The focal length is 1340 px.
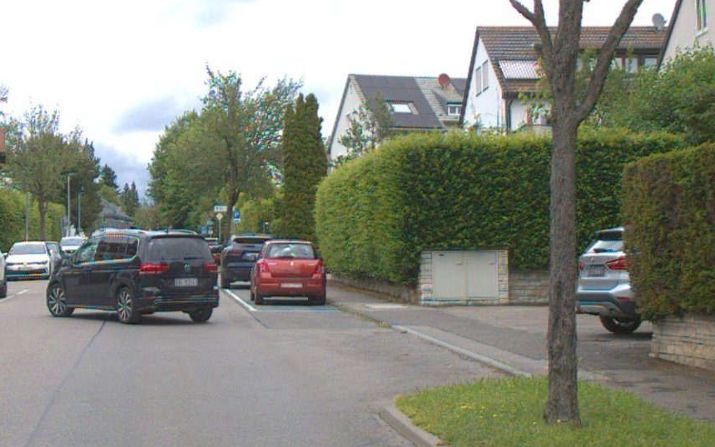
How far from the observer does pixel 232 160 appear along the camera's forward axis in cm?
6241

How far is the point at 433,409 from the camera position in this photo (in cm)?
1107

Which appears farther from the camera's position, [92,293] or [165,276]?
[92,293]

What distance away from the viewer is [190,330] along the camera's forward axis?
22571 mm

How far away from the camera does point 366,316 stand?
26281 mm

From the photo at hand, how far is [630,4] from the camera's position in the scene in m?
9.95

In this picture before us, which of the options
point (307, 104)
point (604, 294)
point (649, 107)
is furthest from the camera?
point (307, 104)

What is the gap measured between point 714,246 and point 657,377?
1.42 metres

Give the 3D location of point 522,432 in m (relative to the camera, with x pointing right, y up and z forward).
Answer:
(1.17, -1.43, 9.78)

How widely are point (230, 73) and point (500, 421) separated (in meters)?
55.1

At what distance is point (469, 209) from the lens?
3122 centimetres

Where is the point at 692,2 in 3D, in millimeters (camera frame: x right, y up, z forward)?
(11686, 7406, 48645)

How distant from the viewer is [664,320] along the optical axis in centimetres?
1655

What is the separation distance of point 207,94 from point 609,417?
54.0m

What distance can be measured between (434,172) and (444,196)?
55 cm

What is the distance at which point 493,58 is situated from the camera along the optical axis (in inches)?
2734

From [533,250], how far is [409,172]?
3384 mm

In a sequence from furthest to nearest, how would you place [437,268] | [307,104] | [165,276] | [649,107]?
[307,104] > [649,107] > [437,268] > [165,276]

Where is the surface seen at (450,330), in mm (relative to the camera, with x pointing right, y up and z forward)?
(1501, -1642, 22052)

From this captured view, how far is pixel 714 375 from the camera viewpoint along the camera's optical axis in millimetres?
14401

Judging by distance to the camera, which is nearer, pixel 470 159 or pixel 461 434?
pixel 461 434

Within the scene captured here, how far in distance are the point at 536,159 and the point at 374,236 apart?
4.52m

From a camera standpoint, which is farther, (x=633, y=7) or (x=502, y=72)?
(x=502, y=72)
